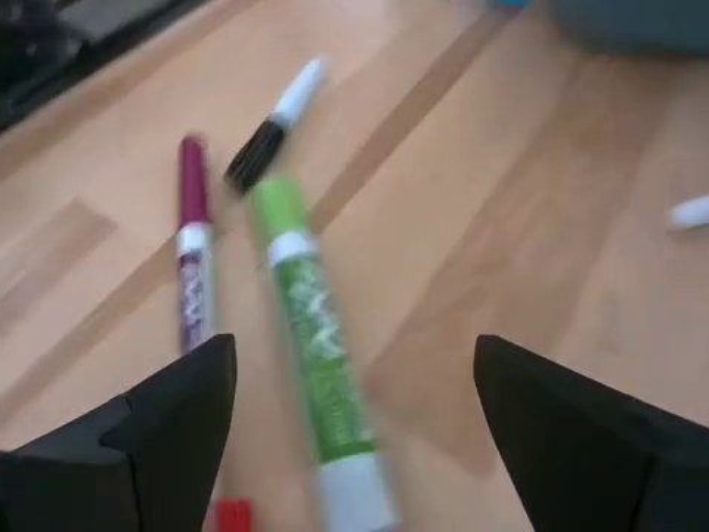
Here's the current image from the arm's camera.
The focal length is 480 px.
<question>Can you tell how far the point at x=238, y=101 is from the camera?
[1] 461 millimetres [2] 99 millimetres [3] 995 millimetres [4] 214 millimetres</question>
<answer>[4] 214 millimetres</answer>
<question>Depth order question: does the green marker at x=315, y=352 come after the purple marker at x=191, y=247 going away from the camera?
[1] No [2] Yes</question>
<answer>[1] No</answer>
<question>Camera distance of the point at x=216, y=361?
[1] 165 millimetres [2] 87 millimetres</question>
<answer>[2] 87 millimetres</answer>
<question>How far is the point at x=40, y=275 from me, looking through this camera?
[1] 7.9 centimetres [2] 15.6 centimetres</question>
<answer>[2] 15.6 centimetres</answer>
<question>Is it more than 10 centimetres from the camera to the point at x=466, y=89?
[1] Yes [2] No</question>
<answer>[1] Yes</answer>
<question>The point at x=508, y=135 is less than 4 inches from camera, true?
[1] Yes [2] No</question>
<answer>[2] No</answer>
